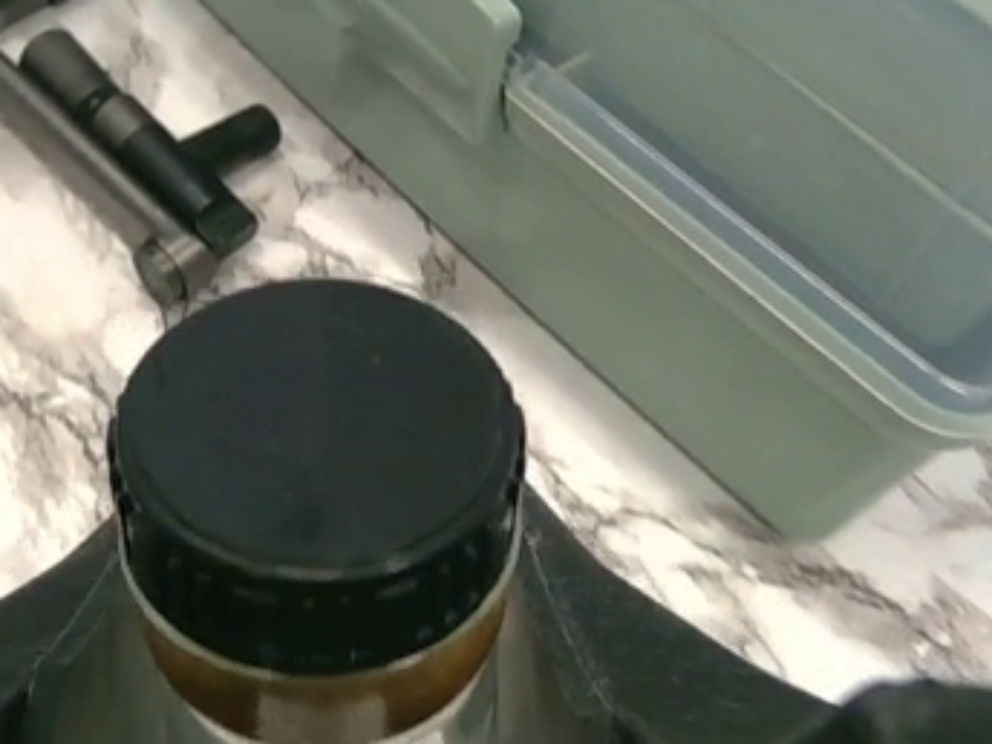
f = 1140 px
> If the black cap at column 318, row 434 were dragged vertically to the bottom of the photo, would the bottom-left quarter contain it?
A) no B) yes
B) yes
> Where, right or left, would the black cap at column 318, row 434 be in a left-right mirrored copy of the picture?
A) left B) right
B) right
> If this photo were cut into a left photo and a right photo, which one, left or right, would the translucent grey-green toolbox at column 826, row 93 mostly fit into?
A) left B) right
B) right
